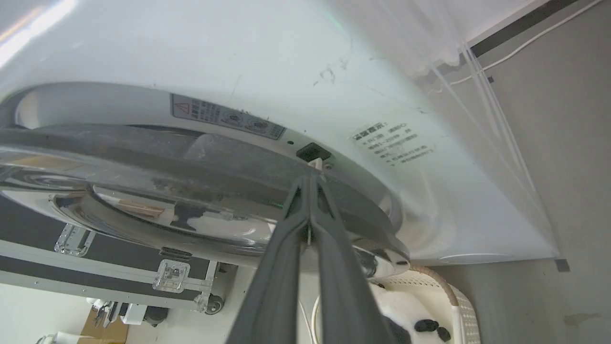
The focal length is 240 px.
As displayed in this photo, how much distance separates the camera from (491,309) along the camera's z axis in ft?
1.368

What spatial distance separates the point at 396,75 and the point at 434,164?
73mm

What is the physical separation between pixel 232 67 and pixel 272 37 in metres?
0.025

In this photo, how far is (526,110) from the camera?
50.8 centimetres

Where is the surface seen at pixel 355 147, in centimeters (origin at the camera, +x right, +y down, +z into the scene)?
(3.0, -1.3, 13.7)

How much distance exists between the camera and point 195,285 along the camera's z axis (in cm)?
103.3

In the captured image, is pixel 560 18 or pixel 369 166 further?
pixel 560 18

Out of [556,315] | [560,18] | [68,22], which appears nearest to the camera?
[68,22]

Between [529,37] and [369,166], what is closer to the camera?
[369,166]

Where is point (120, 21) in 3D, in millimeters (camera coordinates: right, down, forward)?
(-74, -60, 91)

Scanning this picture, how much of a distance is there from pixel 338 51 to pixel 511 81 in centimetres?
70.0

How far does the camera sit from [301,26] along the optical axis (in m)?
0.085

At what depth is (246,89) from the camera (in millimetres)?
115

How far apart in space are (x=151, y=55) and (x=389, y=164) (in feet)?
0.459

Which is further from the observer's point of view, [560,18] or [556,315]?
[560,18]

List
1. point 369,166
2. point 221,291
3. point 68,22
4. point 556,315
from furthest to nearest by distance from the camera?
point 221,291, point 556,315, point 369,166, point 68,22

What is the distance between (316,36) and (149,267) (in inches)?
44.52

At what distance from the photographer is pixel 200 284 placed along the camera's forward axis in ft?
3.446

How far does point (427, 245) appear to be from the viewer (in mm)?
303

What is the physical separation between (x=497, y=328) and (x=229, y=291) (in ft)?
3.733

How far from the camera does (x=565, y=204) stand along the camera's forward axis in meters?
0.397

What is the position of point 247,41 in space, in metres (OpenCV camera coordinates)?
(-0.023, -0.051, 0.093)

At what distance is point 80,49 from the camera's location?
0.103m
